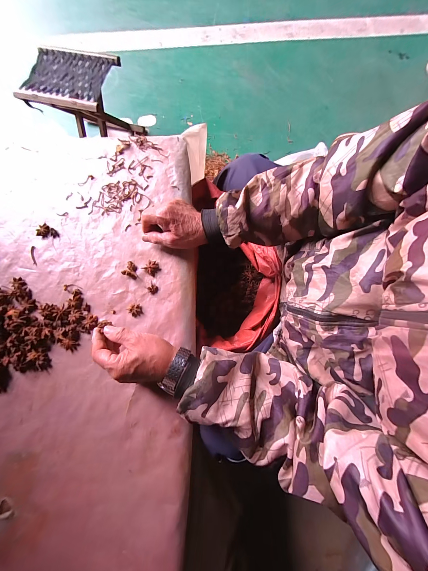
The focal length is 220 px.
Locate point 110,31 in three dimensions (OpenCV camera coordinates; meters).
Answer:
(-0.633, -1.556, 1.358)

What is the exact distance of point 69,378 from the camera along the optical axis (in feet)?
1.256

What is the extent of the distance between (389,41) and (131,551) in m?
2.254

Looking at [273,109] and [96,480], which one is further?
[273,109]

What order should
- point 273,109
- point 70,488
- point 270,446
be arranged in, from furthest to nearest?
1. point 273,109
2. point 70,488
3. point 270,446

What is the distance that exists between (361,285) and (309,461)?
0.724 ft

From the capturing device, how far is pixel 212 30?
1.346m

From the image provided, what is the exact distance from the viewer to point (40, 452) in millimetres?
355

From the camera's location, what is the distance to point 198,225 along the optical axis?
1.286 feet

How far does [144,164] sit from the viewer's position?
18.62 inches

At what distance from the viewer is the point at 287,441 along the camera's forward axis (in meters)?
0.288

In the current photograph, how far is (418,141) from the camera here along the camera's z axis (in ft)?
0.740

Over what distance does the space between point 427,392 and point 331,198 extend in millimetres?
241

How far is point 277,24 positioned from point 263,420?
80.08 inches

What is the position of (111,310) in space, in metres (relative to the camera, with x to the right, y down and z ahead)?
(-0.190, 0.046, 0.409)

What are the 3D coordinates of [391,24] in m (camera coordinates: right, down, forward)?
(1.022, -1.496, 1.272)

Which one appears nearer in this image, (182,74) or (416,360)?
(416,360)

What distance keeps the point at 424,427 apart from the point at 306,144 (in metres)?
1.276

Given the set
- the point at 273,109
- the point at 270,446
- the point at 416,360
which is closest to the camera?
the point at 416,360

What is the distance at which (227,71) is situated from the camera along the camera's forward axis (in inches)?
48.66

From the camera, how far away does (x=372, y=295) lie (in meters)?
0.271

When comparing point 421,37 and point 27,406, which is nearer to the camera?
point 27,406

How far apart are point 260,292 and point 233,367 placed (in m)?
0.279
